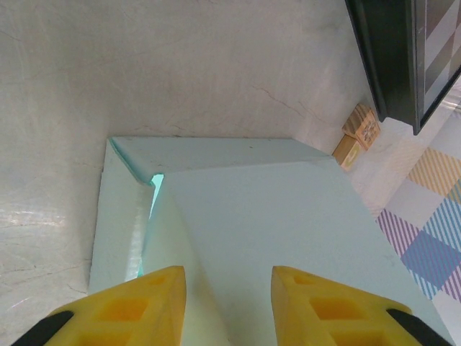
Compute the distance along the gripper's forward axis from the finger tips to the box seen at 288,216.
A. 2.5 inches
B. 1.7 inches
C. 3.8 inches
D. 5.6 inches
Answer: B.
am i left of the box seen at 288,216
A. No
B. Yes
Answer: B.
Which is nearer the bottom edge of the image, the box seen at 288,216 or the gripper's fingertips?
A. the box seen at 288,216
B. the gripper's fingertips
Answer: B.
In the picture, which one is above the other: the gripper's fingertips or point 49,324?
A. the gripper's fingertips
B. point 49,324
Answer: A.
